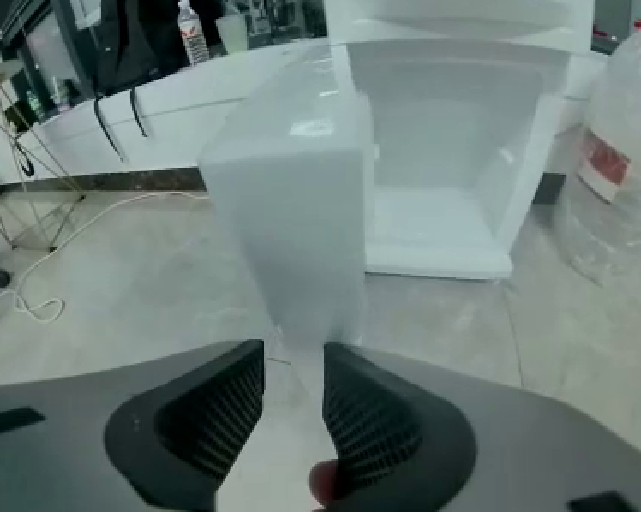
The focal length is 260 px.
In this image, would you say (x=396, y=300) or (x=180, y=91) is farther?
(x=180, y=91)

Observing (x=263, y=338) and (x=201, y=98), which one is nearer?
(x=263, y=338)

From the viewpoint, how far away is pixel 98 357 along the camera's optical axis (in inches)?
16.66

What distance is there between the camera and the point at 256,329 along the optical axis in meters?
0.455

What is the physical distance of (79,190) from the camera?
97.4 cm

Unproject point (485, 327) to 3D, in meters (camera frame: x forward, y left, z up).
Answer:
(0.404, -0.276, -0.126)

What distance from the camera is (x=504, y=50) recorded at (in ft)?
0.614

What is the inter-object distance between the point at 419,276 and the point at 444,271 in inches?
1.95

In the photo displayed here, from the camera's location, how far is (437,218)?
0.485 metres

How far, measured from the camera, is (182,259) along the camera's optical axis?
59.2 cm

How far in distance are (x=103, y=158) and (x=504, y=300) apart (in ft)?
4.337

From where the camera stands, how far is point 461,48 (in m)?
0.199

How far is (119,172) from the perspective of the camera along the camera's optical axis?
820 mm

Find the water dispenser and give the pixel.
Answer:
[456,98]

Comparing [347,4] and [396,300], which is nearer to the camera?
[347,4]

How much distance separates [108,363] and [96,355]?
1.83 inches

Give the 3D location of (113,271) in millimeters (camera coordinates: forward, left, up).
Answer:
(584, 555, -60)

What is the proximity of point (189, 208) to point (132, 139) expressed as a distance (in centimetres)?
33.1
